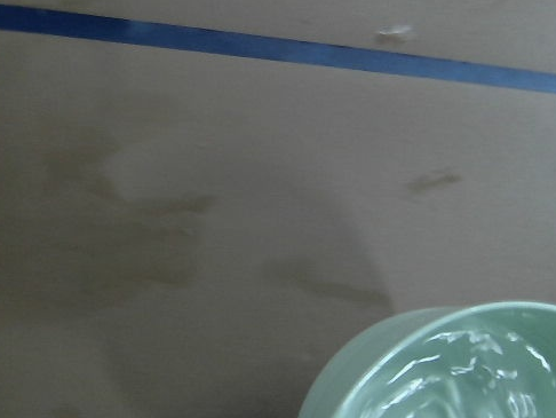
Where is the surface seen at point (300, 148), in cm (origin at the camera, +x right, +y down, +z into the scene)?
(1.0, -2.7, 23.7)

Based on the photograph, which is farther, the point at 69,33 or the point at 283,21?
the point at 283,21

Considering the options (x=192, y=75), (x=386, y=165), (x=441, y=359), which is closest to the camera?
(x=441, y=359)

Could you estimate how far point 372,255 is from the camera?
0.797 feet

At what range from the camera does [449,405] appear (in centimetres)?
20.1

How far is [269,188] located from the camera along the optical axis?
23.2cm

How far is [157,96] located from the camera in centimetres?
22.2

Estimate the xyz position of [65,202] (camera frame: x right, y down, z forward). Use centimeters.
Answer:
(-8.5, -0.3, 21.1)

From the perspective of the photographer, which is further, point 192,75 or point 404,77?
point 404,77

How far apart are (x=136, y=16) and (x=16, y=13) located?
0.153 ft

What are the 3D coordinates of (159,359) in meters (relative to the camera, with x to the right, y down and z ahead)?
(-0.049, 0.062, 0.218)

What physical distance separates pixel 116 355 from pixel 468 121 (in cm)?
19.1

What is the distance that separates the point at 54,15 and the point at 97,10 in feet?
0.056

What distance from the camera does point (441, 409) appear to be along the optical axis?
0.201m

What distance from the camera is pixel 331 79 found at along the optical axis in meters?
0.241

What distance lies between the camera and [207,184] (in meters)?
0.226

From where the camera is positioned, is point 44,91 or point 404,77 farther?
point 404,77

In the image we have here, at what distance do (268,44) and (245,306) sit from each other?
115 millimetres

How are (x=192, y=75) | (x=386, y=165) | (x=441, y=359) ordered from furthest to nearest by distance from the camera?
(x=386, y=165) > (x=192, y=75) > (x=441, y=359)

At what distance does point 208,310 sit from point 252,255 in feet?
0.097

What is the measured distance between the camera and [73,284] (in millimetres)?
211

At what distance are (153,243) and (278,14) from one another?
11.4 cm

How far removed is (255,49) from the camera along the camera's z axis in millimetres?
233
